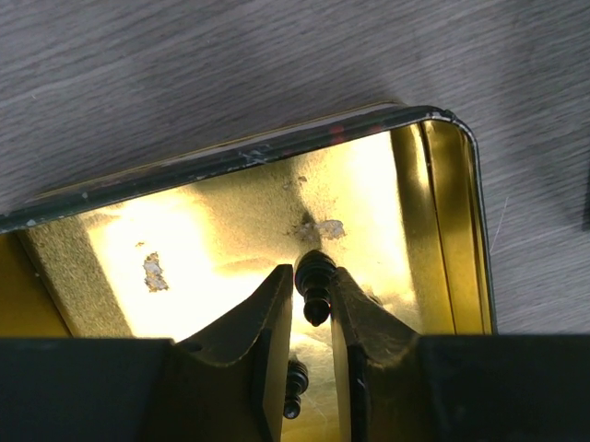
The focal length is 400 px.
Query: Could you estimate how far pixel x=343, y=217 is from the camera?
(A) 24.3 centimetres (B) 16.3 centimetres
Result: B
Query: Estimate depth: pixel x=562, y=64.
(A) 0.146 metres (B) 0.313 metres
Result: A
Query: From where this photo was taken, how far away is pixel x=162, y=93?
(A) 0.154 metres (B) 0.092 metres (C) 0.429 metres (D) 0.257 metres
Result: A
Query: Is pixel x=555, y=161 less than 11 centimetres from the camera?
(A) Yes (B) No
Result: B
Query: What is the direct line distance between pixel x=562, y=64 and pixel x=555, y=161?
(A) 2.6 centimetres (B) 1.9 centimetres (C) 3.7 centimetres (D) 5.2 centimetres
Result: C
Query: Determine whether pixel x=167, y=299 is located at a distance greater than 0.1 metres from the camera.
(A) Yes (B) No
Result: A
